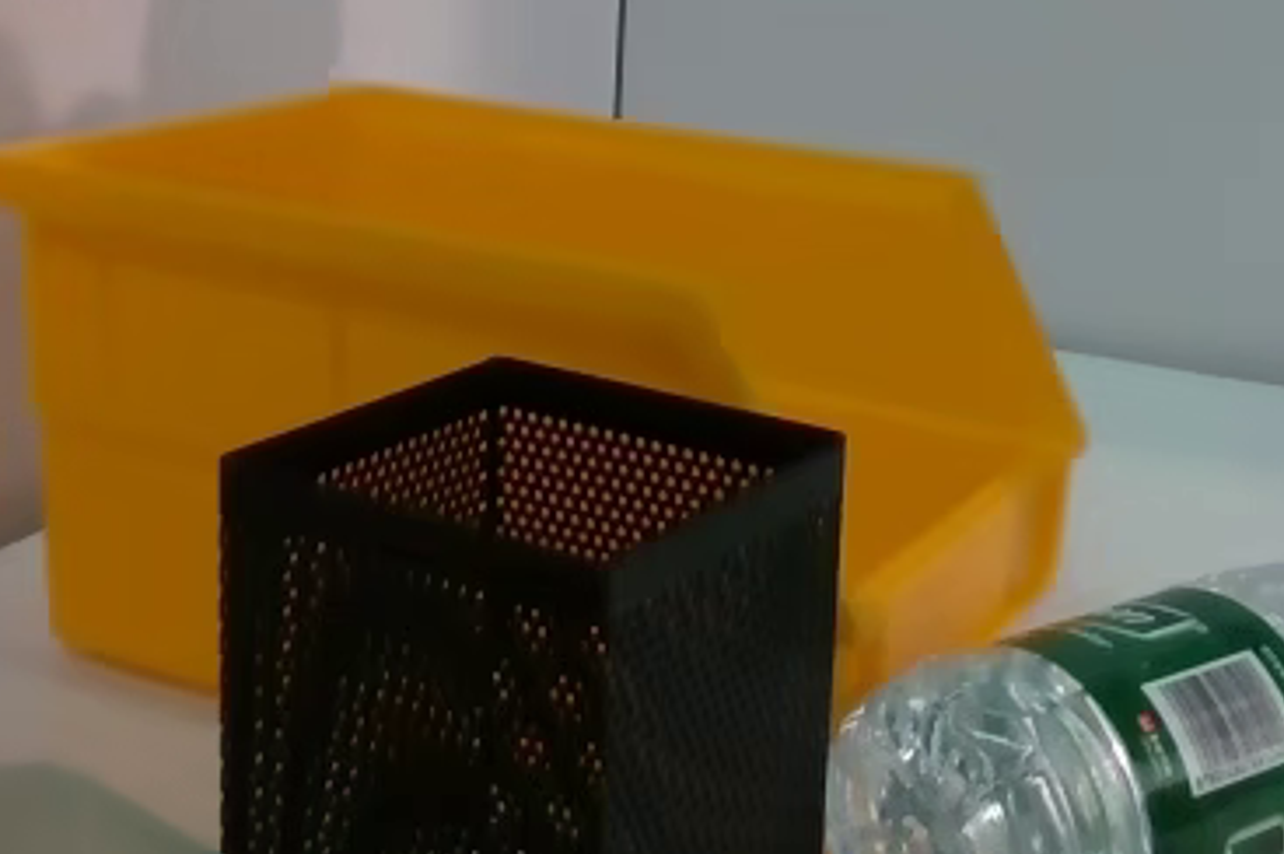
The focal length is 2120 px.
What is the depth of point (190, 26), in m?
0.63
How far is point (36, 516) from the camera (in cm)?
59.9
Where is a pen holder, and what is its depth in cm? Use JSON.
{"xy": [533, 600], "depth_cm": 29.0}
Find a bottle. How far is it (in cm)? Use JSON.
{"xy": [1082, 785], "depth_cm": 35.9}
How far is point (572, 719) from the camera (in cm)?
29.1
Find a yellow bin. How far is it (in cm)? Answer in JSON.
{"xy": [253, 271], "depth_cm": 44.0}
